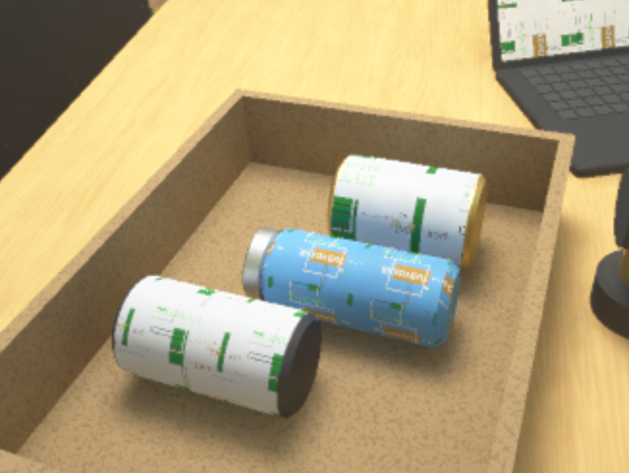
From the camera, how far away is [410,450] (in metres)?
0.442

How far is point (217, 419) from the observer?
0.467 metres

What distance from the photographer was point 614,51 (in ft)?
2.689

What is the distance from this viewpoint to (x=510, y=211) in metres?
0.619

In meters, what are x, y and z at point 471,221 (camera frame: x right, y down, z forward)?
(0.112, -0.011, 0.516)

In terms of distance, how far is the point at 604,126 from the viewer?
703 millimetres

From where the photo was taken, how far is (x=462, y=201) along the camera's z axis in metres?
0.518

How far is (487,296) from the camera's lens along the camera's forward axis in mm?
540

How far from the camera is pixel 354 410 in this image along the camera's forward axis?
0.467 metres
